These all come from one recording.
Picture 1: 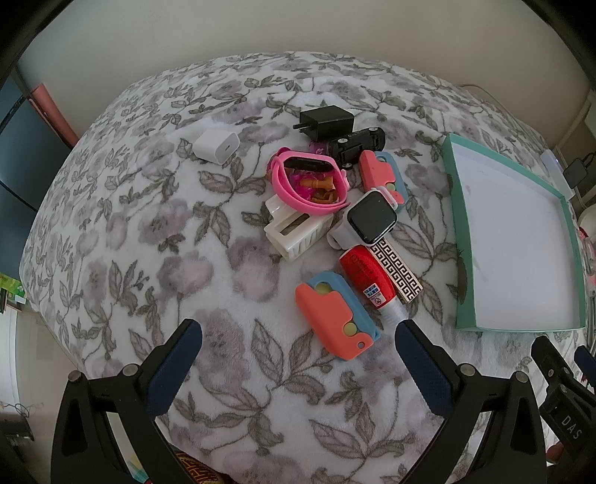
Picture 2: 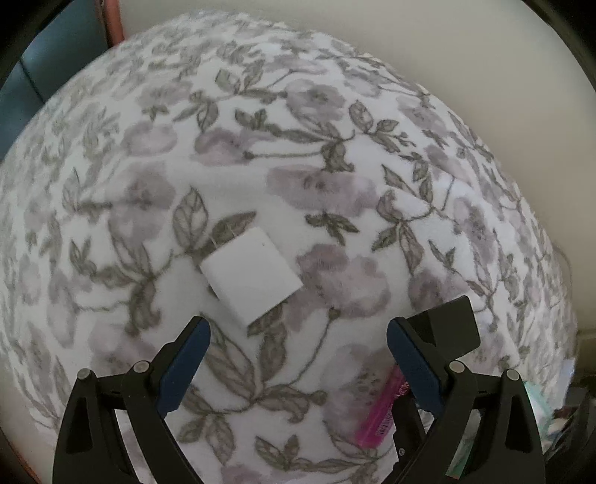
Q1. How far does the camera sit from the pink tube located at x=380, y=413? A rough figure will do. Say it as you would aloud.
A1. Twelve centimetres.

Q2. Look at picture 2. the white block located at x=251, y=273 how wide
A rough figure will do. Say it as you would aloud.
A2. Four centimetres.

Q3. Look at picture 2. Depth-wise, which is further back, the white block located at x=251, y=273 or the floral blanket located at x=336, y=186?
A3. The floral blanket.

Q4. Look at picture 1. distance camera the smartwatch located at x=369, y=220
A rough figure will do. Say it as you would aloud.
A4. Sixteen centimetres.

